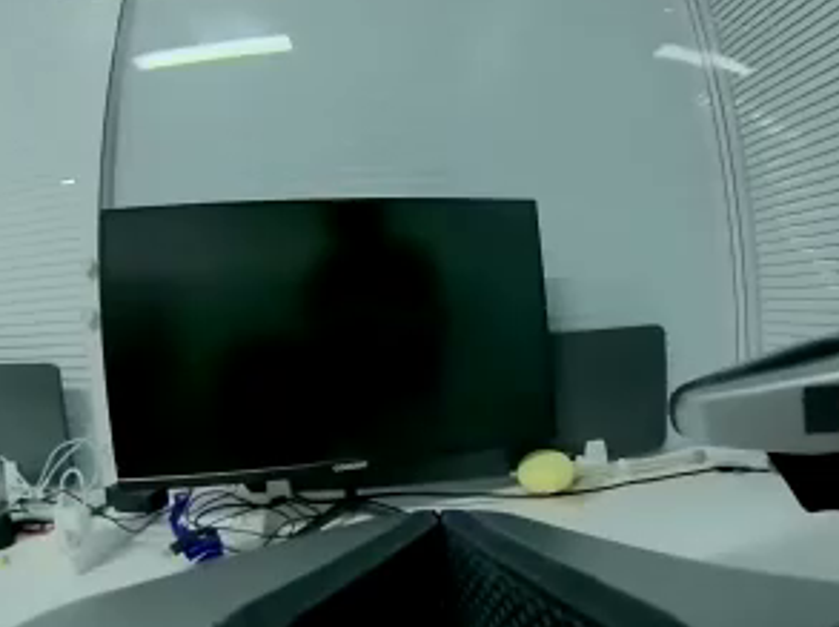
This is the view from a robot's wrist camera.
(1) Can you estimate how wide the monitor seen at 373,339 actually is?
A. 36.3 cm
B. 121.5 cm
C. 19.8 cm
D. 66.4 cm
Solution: A
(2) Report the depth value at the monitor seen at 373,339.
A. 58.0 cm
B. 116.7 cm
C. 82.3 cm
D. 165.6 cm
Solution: A
